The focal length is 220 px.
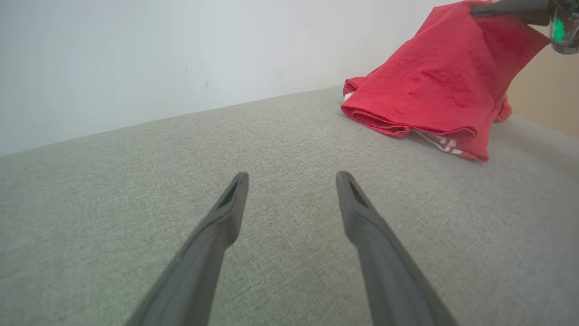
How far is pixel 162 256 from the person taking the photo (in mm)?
122

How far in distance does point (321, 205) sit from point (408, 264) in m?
0.098

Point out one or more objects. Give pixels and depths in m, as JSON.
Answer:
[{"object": "garment", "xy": [434, 85], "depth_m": 0.265}, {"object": "pale wall", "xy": [135, 59], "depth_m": 0.367}]

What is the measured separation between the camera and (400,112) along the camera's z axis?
0.263 m

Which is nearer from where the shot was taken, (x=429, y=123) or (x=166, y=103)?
(x=429, y=123)

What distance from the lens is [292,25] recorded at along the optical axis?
49.4 cm

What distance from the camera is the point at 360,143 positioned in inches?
9.40

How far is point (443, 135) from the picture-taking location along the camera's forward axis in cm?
23.2

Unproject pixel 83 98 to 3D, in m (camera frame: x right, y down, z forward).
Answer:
(-0.350, -0.128, 0.352)

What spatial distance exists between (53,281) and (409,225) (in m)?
0.216

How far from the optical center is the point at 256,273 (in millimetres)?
121

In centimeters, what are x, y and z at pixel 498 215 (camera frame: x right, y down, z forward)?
(17.3, 3.5, 17.5)

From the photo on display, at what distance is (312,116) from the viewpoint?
0.294 m

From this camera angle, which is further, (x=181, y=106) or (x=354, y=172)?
(x=181, y=106)

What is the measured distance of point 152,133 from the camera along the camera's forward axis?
23.6 cm

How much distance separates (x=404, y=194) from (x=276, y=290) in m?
0.128

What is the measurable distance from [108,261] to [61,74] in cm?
38.9

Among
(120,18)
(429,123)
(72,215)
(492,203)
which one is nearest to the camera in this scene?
(72,215)
